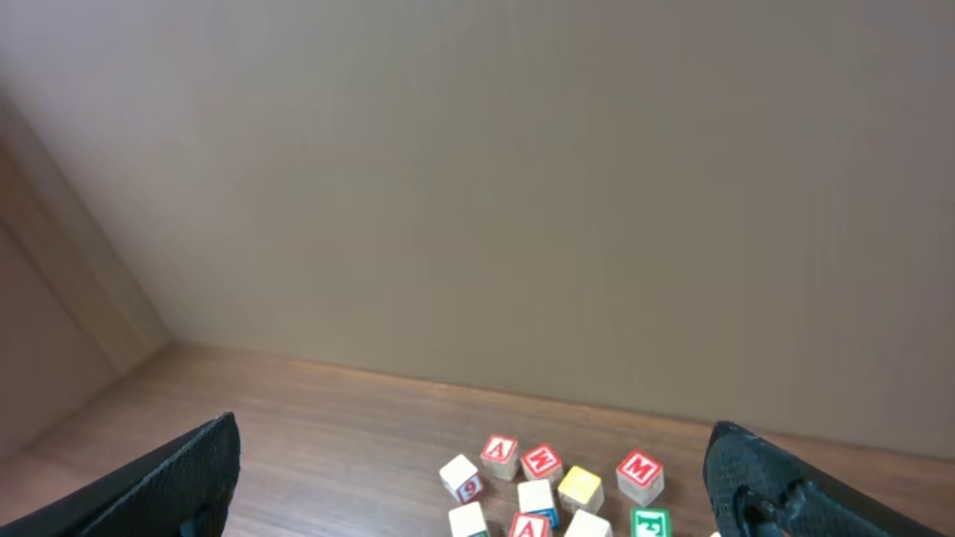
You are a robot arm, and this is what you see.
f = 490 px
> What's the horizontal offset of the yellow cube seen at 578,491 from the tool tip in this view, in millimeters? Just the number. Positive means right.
+94
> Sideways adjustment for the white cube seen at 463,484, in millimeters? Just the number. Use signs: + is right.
-11
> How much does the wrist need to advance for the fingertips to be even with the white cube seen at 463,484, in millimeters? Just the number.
274
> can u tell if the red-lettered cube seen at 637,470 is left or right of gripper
right
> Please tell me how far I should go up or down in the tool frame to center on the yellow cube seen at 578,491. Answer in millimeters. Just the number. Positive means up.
-296
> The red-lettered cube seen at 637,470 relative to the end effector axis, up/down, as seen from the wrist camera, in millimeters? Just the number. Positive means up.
-281
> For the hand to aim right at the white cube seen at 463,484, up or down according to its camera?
down
